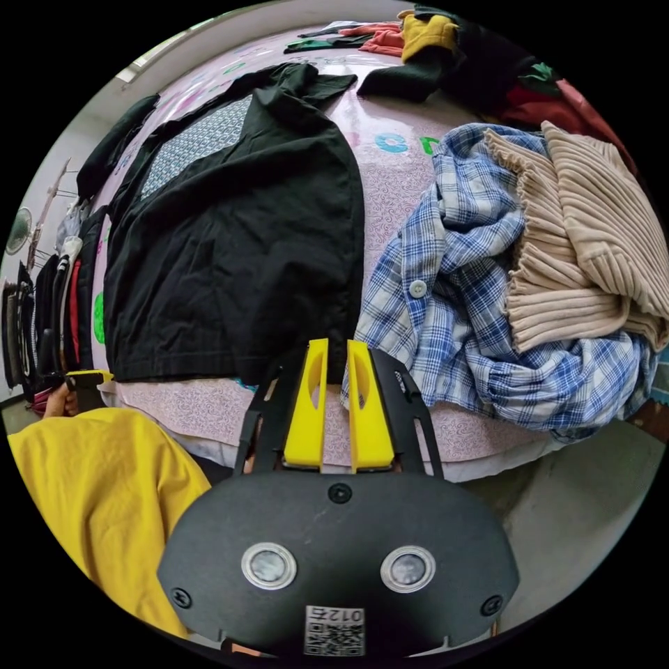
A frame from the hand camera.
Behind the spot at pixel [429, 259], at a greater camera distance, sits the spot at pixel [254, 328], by 5.9 cm.
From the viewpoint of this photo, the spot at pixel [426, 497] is 4.0 cm away.
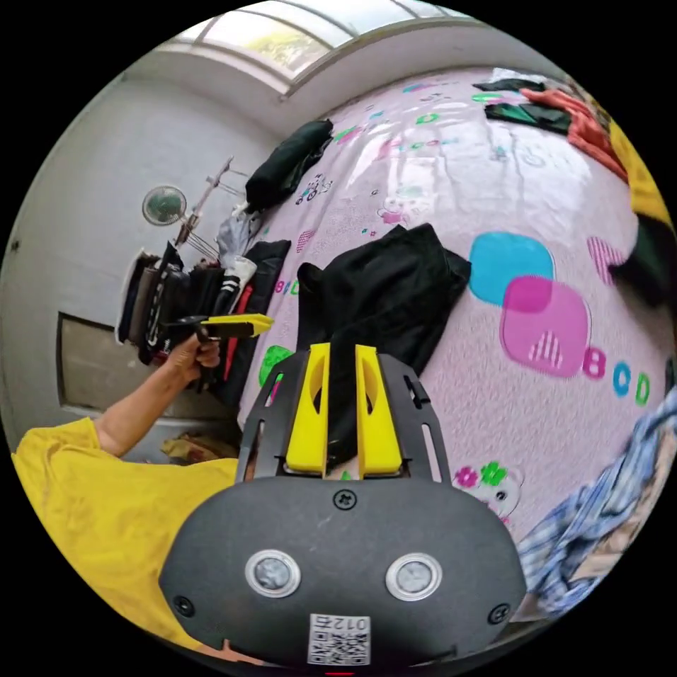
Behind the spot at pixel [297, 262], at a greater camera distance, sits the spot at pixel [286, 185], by 19.0 cm.
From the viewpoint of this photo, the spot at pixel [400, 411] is 7.4 cm away.
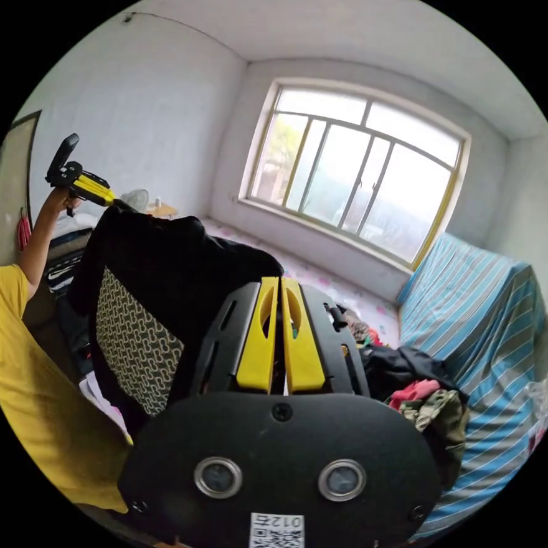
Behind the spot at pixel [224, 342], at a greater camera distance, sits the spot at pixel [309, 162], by 176.9 cm.
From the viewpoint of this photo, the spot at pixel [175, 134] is 136.2 cm away.
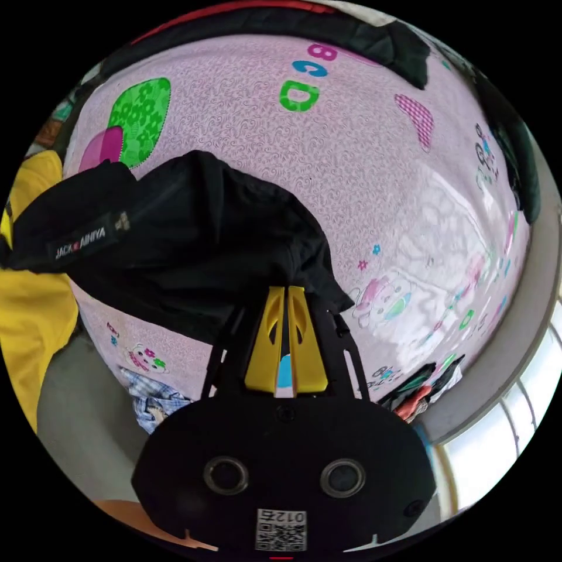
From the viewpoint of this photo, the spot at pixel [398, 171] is 11.5 cm away.
